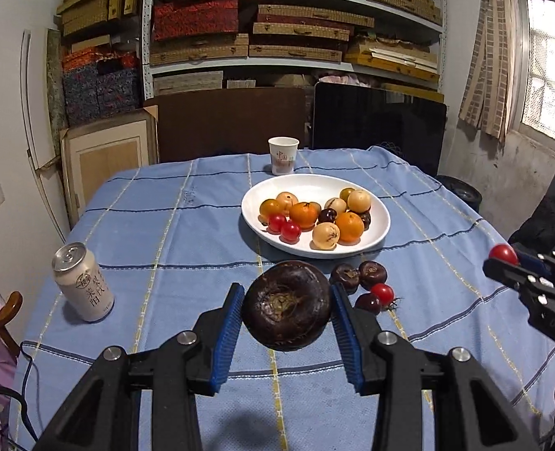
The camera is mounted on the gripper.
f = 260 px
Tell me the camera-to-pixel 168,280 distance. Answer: 32.4 centimetres
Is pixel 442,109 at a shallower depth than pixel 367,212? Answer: no
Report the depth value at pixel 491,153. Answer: 114.8 centimetres
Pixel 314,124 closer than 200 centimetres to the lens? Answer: yes
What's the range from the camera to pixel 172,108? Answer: 118.2 centimetres
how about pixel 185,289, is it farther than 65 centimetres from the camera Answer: no
